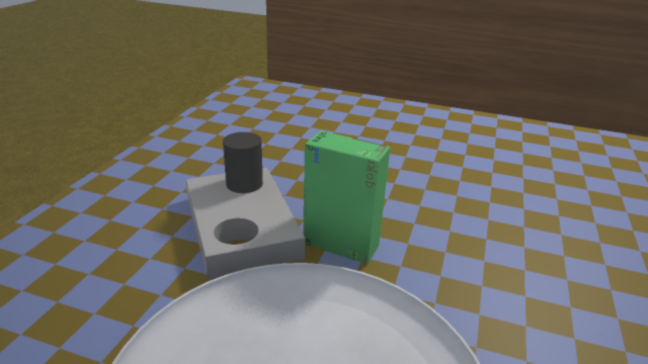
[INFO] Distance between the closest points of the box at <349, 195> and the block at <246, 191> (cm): 0.5
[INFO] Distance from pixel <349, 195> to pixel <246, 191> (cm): 11.6
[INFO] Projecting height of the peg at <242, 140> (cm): 4.6
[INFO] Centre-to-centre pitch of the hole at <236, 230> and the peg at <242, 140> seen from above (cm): 7.6
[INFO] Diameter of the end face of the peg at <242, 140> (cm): 3.5
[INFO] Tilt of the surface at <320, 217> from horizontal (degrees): 90
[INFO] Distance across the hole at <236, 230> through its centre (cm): 3.7
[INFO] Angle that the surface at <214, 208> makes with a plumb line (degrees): 90
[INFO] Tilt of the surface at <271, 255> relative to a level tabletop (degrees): 90
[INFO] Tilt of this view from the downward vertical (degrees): 59
